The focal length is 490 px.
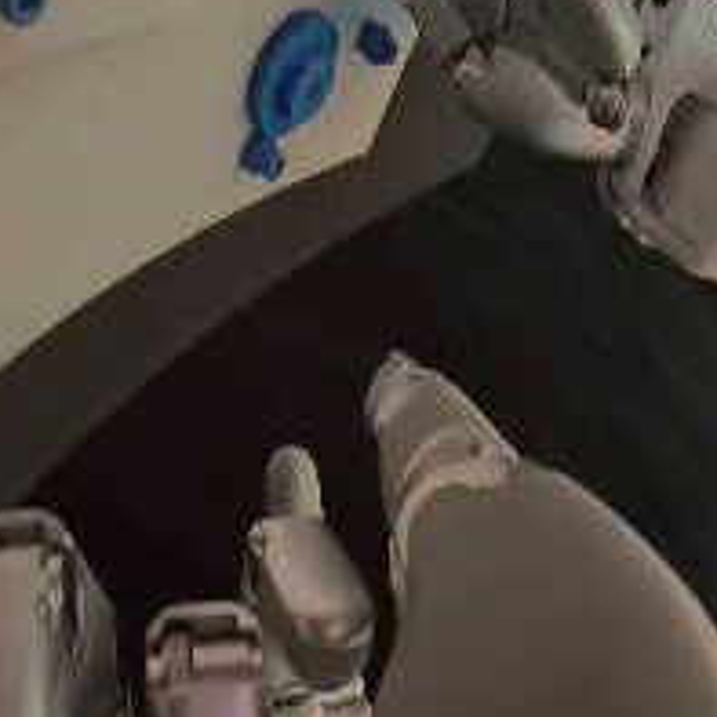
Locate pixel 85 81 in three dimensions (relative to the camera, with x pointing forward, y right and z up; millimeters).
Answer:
(169, -101, 89)

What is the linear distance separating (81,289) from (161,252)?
0.061 metres

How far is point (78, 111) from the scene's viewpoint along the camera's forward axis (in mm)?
174

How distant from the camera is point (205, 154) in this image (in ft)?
0.867

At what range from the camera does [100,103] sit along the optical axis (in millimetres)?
182

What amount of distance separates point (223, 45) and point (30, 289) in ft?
0.397

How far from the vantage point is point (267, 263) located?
17.00 inches

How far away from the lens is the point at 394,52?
31.3 centimetres

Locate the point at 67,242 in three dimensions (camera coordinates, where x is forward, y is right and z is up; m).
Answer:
(0.208, -0.130, 0.049)

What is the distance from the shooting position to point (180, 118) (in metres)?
0.229

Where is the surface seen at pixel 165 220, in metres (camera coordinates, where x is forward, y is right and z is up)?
(0.267, -0.105, 0.065)

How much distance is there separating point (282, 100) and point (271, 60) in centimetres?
2.3

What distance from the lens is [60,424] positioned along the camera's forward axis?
279mm

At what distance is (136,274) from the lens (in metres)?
0.278

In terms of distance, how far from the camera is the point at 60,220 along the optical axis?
0.197 m

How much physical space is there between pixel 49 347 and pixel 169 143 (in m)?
0.101
